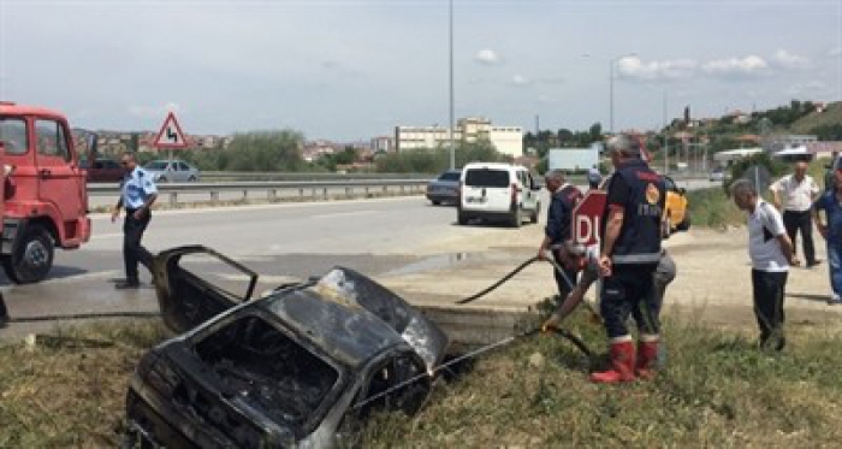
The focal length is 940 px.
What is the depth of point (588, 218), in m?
6.39
